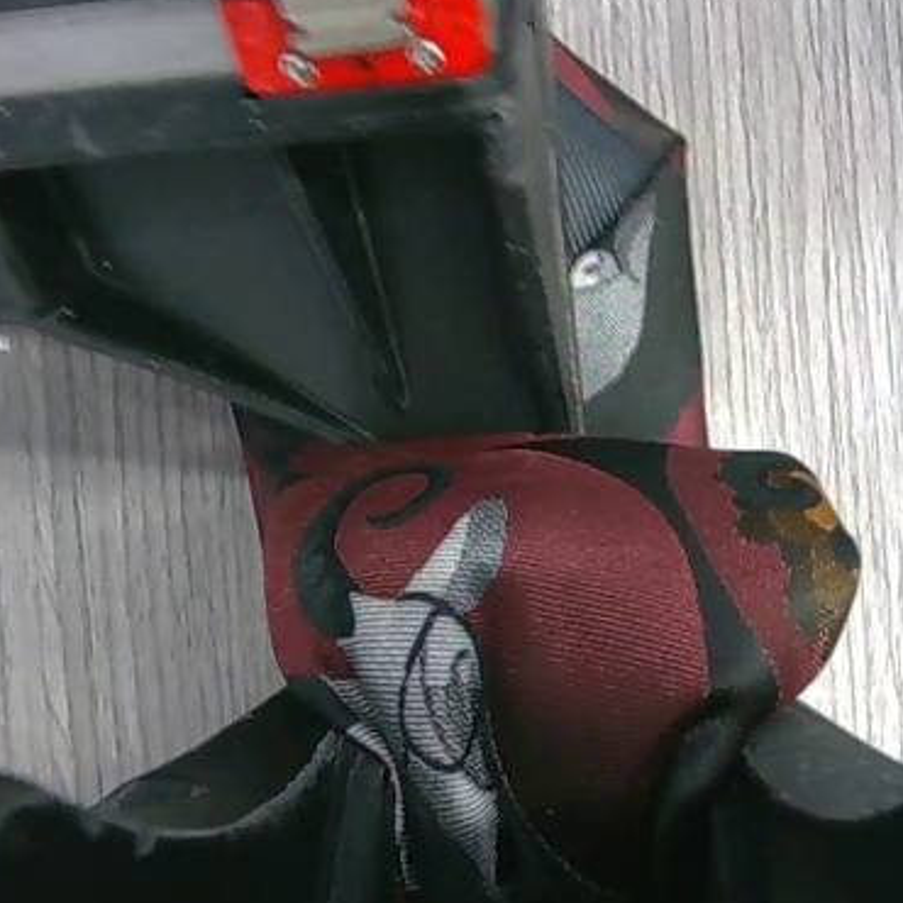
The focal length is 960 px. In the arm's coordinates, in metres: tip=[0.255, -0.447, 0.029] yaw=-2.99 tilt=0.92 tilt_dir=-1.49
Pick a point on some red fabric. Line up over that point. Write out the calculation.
Red fabric: pixel (562, 601)
Going straight down, the gripper lands at: (542, 613)
Error right in the picture ≈ -0.002 m
Error up in the picture ≈ 0.005 m
Picture right, in the arm's axes = (cos(yaw), sin(yaw)) = (cos(-2.99), sin(-2.99)) = (-0.989, -0.151)
Picture up, in the arm's axes = (-sin(yaw), cos(yaw)) = (0.151, -0.989)
Move = error right * picture right + error up * picture up = -0.002 * (-0.989, -0.151) + 0.005 * (0.151, -0.989) = (0.003, -0.005) m
Target = tip + move = (0.255, -0.447) + (0.003, -0.005) = (0.258, -0.452) m
Distance to move = sqrt(0.003^2 + (-0.005)^2) = 0.006 m
Lined up before the move (within 0.02 m)? 0.006 < 0.02, so yes
